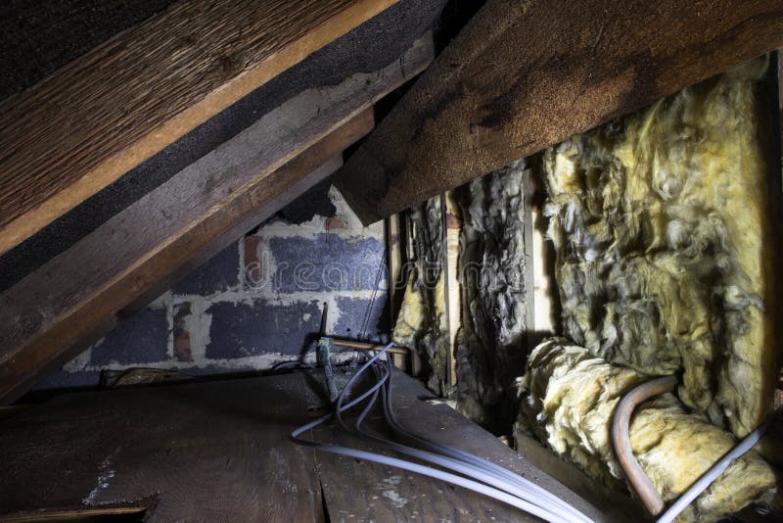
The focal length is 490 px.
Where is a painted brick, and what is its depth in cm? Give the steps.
Location: (261, 328)
Endpoints: (209, 334), (319, 322)
Span in the image = √((319 − 209)² + (334 − 322)²) = 111 px
Physical span ≈ 42.3 cm
Distance from the camera = focal length × physical span / span in the image = 490 × 42.3 / 111 = 186.7 cm
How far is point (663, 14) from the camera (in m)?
0.644
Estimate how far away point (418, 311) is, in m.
1.732
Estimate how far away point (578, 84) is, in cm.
74.6
